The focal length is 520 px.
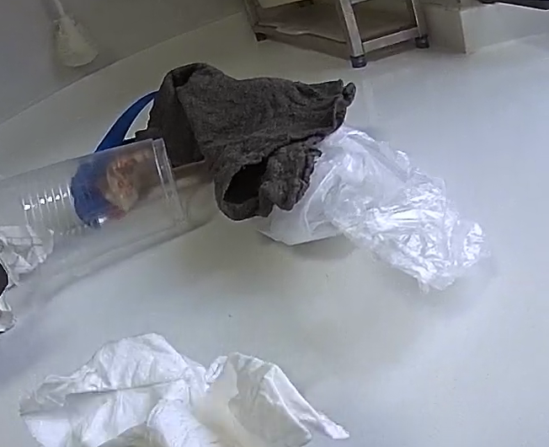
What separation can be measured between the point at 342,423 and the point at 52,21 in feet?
1.759

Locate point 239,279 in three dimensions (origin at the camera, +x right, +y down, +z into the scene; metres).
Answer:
(-0.016, 0.025, 0.231)

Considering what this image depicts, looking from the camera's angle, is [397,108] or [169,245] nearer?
[169,245]

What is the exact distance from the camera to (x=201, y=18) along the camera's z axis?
0.583 metres

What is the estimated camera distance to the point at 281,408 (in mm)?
104

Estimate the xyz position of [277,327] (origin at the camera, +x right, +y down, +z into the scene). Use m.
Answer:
(0.001, 0.040, 0.200)

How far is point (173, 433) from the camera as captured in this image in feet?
0.347

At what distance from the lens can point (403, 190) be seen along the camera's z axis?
0.192m

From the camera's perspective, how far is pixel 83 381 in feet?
0.429

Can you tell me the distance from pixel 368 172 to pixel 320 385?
0.085 m

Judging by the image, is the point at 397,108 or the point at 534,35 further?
the point at 534,35

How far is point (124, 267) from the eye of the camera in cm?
26.6

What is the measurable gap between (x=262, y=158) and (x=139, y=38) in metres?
0.418

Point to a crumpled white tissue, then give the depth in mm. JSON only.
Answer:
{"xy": [200, 442], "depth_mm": 106}

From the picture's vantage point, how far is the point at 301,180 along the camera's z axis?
0.208m

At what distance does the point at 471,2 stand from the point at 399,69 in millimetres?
100

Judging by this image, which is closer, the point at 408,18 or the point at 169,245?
the point at 169,245

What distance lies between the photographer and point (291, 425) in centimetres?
10.4

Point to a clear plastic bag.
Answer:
(394, 206)
